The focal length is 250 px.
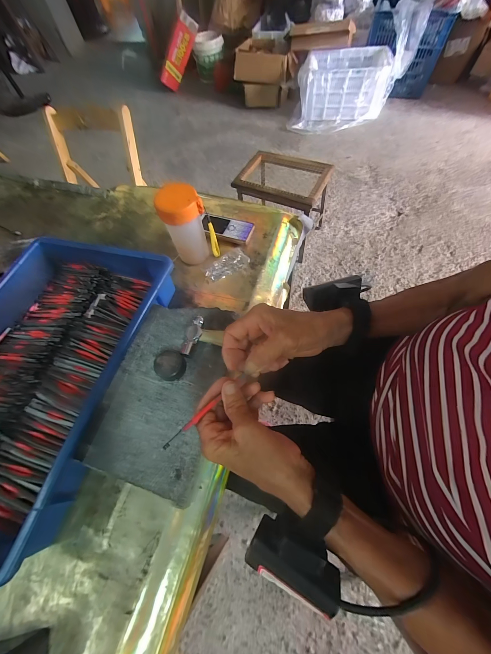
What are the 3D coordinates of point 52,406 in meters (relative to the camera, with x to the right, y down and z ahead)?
(-0.274, 0.113, 0.357)

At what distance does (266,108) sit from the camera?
184.5 cm

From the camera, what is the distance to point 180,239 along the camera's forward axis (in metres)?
0.451

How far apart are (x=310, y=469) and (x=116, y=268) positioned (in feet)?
1.495

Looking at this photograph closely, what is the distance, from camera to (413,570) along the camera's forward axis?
0.190m

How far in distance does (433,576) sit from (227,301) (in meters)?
0.398

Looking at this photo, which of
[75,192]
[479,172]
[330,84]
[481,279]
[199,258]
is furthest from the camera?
[330,84]

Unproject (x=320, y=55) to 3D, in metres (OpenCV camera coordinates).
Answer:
(0.484, -1.763, 1.634)

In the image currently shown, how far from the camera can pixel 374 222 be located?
125.8 cm

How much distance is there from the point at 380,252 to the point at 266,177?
0.831 metres

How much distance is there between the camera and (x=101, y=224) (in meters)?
0.578

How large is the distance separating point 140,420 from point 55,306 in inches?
12.05

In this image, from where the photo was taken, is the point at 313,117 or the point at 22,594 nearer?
the point at 22,594

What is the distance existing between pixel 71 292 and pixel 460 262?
1.414 metres

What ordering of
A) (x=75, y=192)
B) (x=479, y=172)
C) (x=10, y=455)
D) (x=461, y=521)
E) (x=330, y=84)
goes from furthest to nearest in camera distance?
(x=330, y=84) → (x=479, y=172) → (x=75, y=192) → (x=10, y=455) → (x=461, y=521)

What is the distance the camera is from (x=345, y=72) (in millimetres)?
1502

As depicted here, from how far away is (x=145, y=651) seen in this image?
26.3 cm

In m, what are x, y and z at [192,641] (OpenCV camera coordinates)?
(-0.131, 0.772, 0.618)

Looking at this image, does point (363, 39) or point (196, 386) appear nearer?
point (196, 386)

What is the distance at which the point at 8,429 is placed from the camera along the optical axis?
346 millimetres

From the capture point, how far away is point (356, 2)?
1613 millimetres

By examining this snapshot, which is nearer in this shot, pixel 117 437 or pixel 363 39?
pixel 117 437

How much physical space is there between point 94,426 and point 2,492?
5.30 inches
